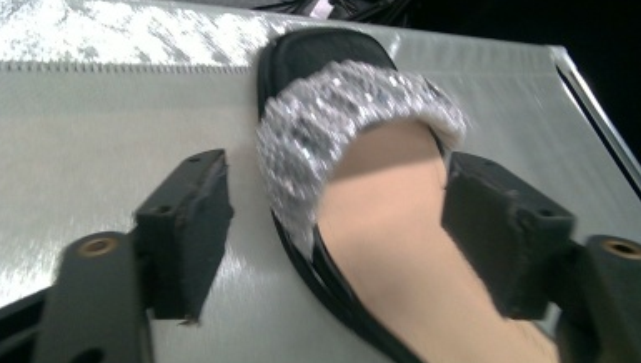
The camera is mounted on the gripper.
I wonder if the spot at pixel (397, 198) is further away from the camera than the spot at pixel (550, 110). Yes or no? No.
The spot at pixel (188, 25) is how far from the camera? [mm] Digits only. 141
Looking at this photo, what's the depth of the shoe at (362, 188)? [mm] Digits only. 133
